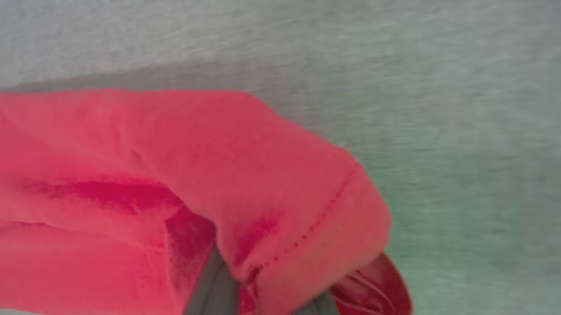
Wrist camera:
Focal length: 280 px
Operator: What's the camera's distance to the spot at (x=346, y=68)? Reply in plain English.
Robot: Depth: 4.7 inches.
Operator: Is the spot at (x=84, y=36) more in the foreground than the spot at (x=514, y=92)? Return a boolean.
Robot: false
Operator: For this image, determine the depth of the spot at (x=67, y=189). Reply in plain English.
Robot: 5.5 inches from the camera.
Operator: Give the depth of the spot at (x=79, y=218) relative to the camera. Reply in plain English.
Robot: It's roughly 5.3 inches from the lens.
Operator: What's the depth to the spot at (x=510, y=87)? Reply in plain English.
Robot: The depth is 4.3 inches.
